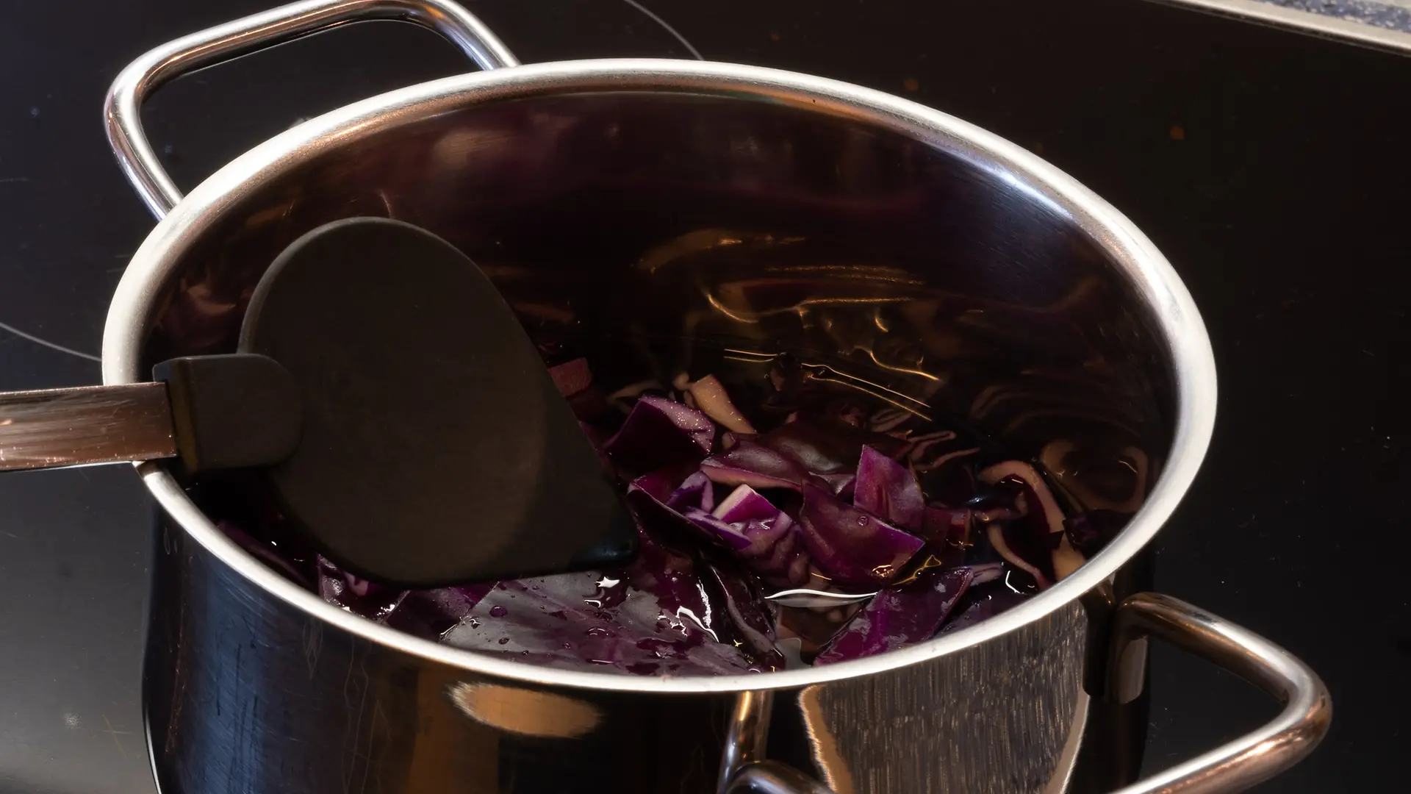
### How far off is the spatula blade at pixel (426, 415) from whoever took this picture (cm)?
Somewhere near 38.8 centimeters.

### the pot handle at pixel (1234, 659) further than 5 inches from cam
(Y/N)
Y

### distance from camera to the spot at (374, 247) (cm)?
The depth is 38.9 centimeters.

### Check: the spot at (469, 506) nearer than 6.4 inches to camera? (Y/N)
N

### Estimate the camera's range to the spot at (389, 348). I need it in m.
It's roughly 0.388 meters from the lens.

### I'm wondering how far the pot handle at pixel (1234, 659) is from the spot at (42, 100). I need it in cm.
About 35.8 centimeters, straight-line.

